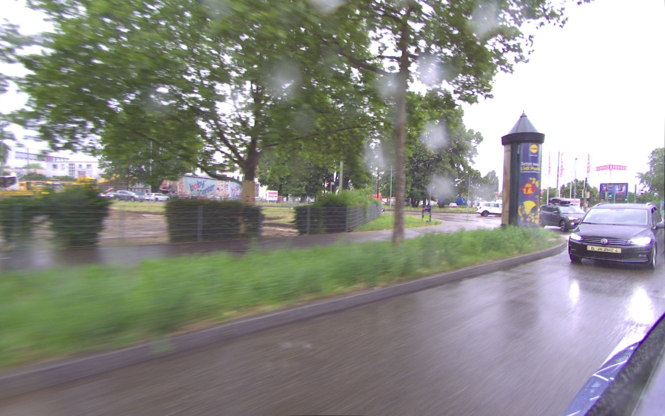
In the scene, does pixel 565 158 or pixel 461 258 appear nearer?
pixel 461 258

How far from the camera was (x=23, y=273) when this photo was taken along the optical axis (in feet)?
19.8

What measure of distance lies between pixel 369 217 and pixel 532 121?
12.5 m

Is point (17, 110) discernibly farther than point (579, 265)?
Yes

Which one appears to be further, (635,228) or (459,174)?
(459,174)

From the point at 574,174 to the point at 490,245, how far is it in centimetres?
7460

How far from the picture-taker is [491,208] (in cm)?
3972

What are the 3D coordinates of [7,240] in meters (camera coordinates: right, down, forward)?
(-9.19, 1.02, 9.87)

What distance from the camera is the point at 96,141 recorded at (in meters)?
15.4

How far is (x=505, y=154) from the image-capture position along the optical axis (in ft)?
50.1

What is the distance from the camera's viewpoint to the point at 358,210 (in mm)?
19910

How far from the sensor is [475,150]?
6779cm

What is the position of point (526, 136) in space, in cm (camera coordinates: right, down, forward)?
(834, -273, 1441)

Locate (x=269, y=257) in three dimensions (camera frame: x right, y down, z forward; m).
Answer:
(-1.39, 1.22, 8.15)

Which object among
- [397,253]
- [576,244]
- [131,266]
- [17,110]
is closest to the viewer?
[397,253]

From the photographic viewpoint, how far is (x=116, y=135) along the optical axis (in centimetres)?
1086

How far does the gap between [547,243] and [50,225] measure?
628 inches

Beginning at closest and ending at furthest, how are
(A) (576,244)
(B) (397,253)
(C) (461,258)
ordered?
(B) (397,253) → (C) (461,258) → (A) (576,244)

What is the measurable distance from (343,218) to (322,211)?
1.61 m

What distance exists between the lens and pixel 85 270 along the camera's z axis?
251 inches

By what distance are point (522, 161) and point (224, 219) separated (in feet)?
41.0

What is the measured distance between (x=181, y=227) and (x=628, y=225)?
1364cm

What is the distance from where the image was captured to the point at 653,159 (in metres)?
62.9
